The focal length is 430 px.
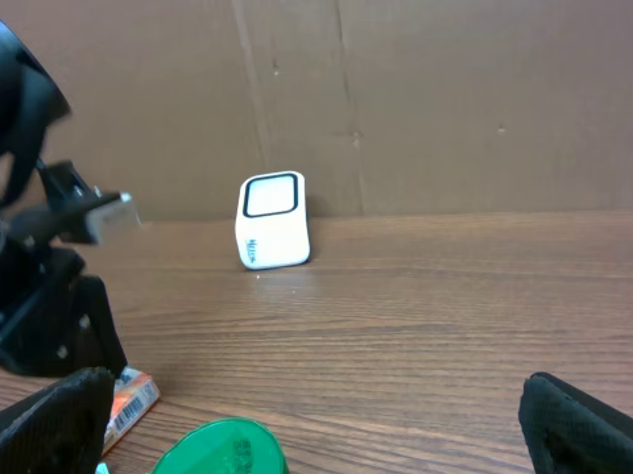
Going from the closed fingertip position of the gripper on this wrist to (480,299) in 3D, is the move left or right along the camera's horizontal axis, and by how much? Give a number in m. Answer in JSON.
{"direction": "right", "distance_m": 0.161}

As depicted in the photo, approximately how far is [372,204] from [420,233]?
10.2 centimetres

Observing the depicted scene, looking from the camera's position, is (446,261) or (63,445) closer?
(63,445)

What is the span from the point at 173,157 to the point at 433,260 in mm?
463

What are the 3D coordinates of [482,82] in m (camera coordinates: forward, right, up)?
(0.520, 0.203, 0.190)

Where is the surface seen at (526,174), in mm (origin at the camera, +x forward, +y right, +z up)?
(553, 274, 82)

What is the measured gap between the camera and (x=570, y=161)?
0.53 m

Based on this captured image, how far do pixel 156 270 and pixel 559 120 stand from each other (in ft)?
1.82

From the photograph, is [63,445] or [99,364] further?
[99,364]

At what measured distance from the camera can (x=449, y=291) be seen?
439mm

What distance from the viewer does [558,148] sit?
0.53 metres

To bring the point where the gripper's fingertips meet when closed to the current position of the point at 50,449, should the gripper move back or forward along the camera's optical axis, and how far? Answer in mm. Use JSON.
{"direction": "back", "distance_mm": 19}

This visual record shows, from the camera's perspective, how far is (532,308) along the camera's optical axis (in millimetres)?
394

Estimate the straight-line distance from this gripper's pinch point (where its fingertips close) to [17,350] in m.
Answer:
0.20

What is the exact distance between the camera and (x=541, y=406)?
86mm

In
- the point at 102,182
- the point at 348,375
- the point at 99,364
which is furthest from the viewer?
the point at 102,182

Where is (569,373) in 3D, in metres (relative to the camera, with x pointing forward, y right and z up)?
(0.320, 0.191, -0.103)

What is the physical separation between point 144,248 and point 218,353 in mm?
332

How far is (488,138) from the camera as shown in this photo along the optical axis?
0.55 meters

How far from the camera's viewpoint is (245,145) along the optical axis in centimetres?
66.3

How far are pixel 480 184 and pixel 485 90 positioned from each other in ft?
0.41

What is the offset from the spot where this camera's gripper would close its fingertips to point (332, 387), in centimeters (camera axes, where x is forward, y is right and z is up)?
(25.1, 1.3, -8.8)

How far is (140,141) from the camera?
2.377 ft

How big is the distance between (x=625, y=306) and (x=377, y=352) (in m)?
0.23

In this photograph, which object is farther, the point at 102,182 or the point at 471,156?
the point at 102,182

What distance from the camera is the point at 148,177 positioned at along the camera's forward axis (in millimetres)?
754

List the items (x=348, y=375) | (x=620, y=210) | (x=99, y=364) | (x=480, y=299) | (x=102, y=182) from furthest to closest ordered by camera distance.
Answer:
1. (x=102, y=182)
2. (x=620, y=210)
3. (x=480, y=299)
4. (x=348, y=375)
5. (x=99, y=364)
